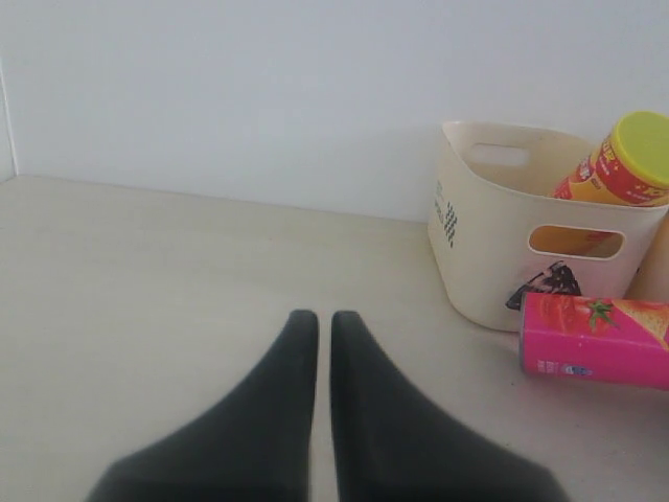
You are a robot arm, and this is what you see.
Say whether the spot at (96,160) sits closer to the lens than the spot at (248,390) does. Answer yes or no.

no

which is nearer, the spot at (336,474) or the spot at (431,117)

the spot at (336,474)

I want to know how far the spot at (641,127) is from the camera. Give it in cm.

37.3 cm

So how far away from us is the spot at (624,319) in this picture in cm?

33.6 cm

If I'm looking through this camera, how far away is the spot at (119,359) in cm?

38.4 cm

